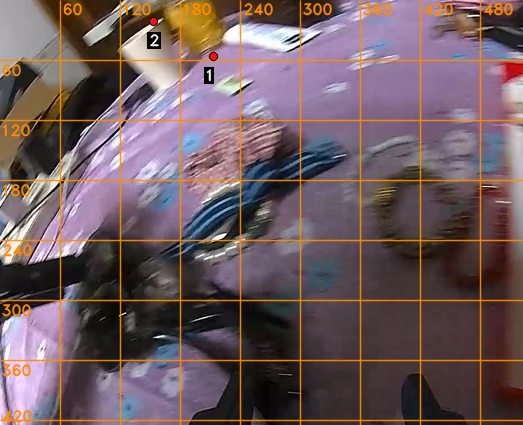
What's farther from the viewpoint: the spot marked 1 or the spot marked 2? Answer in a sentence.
The more distant is the spot marked 2.
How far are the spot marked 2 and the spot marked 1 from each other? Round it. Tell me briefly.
0.60 metres or so.
